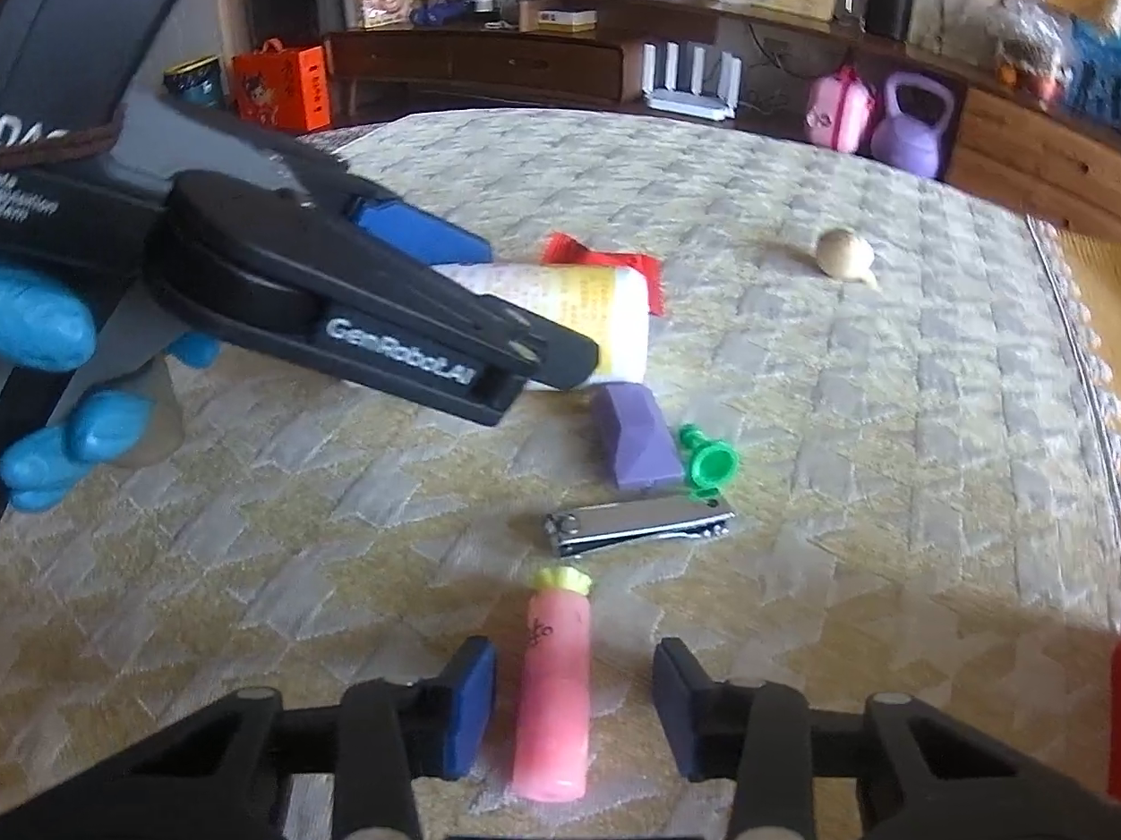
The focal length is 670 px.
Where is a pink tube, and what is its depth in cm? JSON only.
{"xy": [555, 694], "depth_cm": 15.1}
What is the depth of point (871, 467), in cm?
22.3
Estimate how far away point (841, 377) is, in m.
0.26
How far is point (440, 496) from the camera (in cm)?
20.9
